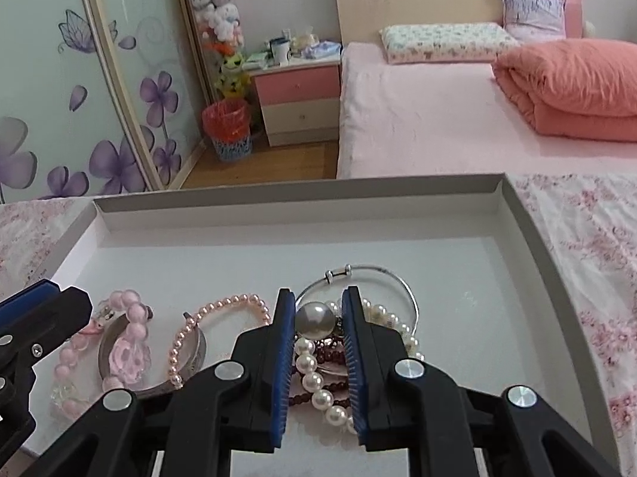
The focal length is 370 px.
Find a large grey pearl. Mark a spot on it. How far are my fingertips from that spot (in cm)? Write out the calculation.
Where the fingertips would meet: pixel (322, 308), depth: about 12.9 cm
Large grey pearl: pixel (315, 319), depth: about 11.8 cm
Ahead = object depth - fingertip depth = 11.8 - 12.9 = -1.1 cm
Right of the fingertips: about -0.2 cm
Down from the fingertips: about 0.1 cm
Straight-line distance = sqrt(ahead^2 + right^2 + down^2) = sqrt((-1.1)^2 + (-0.2)^2 + 0.1^2) = 1.1 cm
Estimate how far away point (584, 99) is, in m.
0.80
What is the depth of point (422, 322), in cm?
18.3
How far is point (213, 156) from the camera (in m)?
2.08
